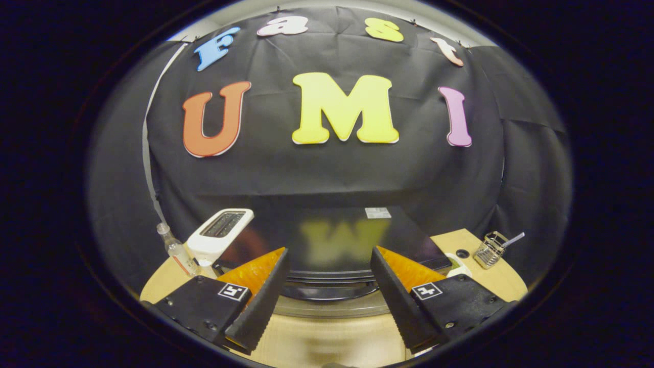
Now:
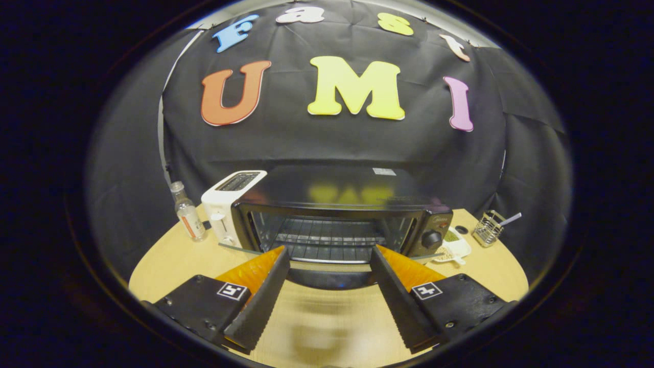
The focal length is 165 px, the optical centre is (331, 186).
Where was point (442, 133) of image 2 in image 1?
[440, 152]
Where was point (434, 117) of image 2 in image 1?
[430, 135]
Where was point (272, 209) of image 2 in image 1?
hidden
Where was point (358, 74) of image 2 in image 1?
[346, 93]
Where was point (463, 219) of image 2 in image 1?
[464, 240]
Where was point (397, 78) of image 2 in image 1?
[389, 94]
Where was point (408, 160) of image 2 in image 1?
[405, 187]
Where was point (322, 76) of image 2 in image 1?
[306, 97]
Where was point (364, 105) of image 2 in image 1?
[354, 128]
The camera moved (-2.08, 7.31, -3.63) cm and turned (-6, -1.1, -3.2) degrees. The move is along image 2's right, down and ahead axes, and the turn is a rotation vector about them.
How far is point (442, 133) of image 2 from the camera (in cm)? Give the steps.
Match in image 1: (440, 152)
Lens distortion: too large to triangulate
Depth by eye ≈ 53.7 cm
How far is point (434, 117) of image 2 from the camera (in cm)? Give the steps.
Match in image 1: (430, 135)
Lens distortion: too large to triangulate
Depth by eye ≈ 51.6 cm
